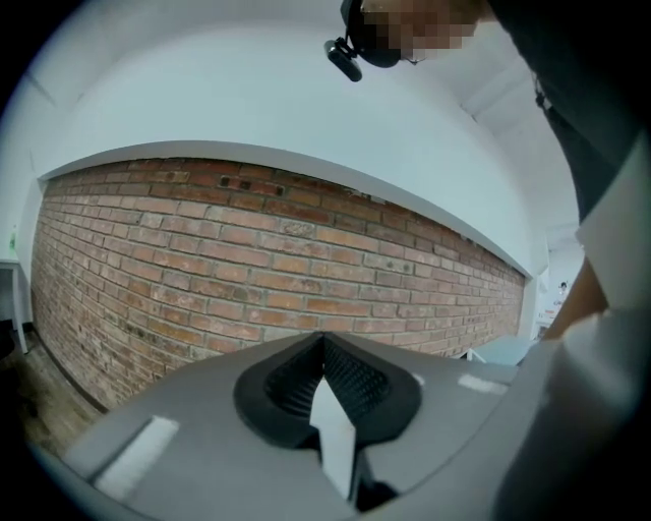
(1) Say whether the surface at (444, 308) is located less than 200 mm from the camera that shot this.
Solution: Nope.
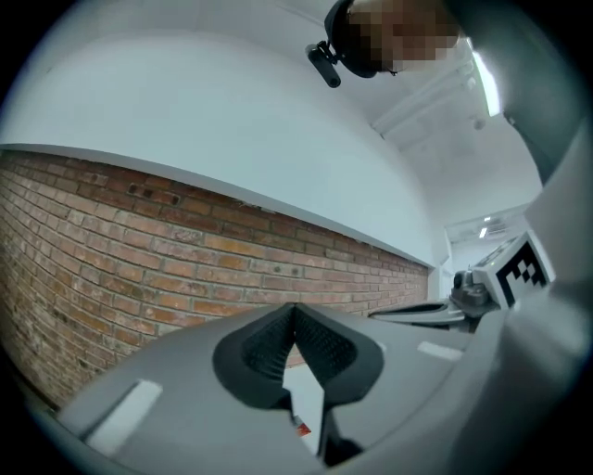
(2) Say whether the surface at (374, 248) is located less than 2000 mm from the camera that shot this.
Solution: Yep.
